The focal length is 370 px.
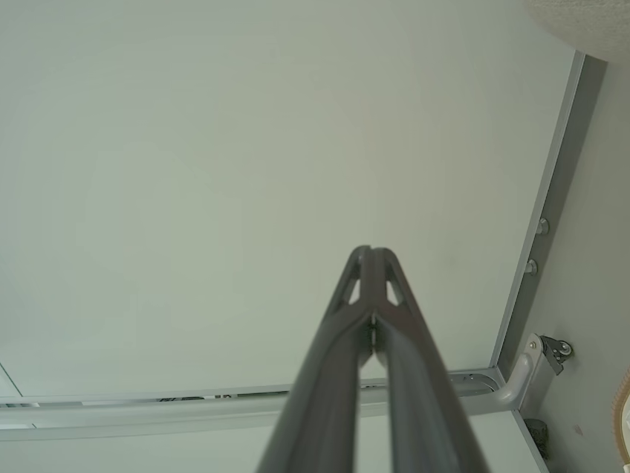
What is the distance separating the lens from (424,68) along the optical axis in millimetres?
569

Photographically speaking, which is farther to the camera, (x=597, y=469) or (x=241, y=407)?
(x=241, y=407)

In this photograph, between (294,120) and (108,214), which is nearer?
(294,120)

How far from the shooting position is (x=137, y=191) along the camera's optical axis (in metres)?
0.675

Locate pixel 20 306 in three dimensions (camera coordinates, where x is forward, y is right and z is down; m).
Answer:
(0.796, -0.592, 0.140)

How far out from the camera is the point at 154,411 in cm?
85.5

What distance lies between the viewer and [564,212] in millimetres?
700

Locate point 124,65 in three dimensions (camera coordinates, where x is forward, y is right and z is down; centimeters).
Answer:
(57.6, -28.7, -25.9)

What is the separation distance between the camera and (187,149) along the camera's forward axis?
2.104ft

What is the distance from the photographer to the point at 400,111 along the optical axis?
1.986 ft

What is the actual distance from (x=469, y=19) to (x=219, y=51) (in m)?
0.391

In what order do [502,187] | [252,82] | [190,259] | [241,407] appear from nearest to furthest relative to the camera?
[252,82]
[502,187]
[190,259]
[241,407]

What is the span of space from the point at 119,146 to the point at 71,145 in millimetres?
74

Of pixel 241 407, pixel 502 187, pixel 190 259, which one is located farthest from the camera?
pixel 241 407

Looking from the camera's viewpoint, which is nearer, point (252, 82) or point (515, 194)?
point (252, 82)

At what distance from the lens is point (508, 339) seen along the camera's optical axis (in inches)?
36.36

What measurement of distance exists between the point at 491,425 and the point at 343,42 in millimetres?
827

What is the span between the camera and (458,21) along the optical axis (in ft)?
1.746

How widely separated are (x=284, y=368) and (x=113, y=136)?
2.019ft

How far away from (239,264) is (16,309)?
465 millimetres

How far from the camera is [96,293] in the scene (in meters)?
0.786

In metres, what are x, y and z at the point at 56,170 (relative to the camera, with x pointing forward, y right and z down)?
(0.655, -0.432, -0.111)

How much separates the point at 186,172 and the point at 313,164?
222 millimetres
